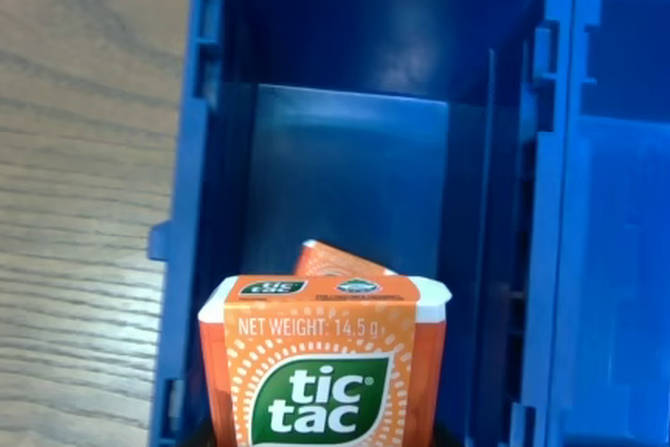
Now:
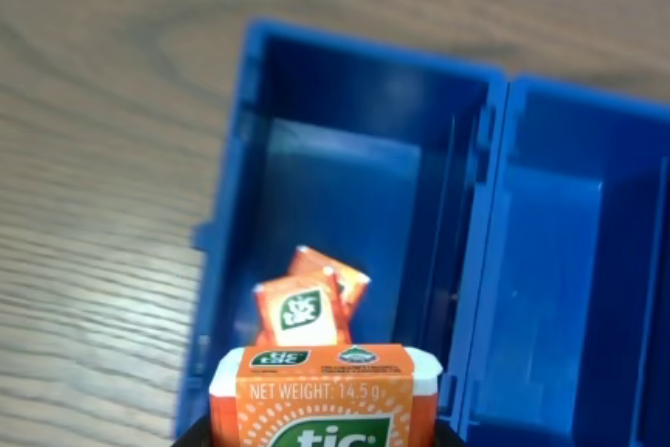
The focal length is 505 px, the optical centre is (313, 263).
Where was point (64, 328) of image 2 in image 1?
[29, 365]
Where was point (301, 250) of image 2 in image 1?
[309, 246]
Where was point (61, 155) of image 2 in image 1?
[8, 156]
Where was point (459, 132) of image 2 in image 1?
[503, 70]
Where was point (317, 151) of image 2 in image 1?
[318, 119]
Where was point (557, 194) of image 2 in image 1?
[628, 145]
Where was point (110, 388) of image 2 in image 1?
[91, 434]
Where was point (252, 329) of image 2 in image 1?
hidden
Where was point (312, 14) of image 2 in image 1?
out of view
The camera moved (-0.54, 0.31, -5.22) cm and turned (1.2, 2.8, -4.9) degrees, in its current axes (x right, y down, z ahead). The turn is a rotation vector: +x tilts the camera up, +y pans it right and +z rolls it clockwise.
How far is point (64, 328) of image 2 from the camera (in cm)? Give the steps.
Match in image 1: (29, 365)
Lens distortion: small
With the camera's turn undone = (29, 365) rotated by (-1.2, -2.8, 4.9) degrees = (-14, 353)
Shift in x = -14 - 64 = -78 px
Pixels from centre = -14 - 313 = -327 px
Depth = (focal length × move right - pixels from centre × move ahead) / shift = (505 × (-0.54) - (-327) × (-5.22)) / (-78) = (-272.7 - 1706.94) / (-78) = -1979.64 / (-78) = 25.4 cm
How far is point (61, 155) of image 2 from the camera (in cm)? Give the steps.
Match in image 1: (8, 156)
Lens distortion: small
With the camera's turn undone = (8, 156) rotated by (-1.2, -2.8, 4.9) degrees = (-15, 137)
Shift in x = -15 - 61 = -76 px
Pixels from centre = -15 - 313 = -328 px
Depth = (focal length × move right - pixels from centre × move ahead) / shift = (505 × (-0.54) - (-328) × (-5.22)) / (-76) = (-272.7 - 1712.16) / (-76) = -1984.86 / (-76) = 26.1 cm
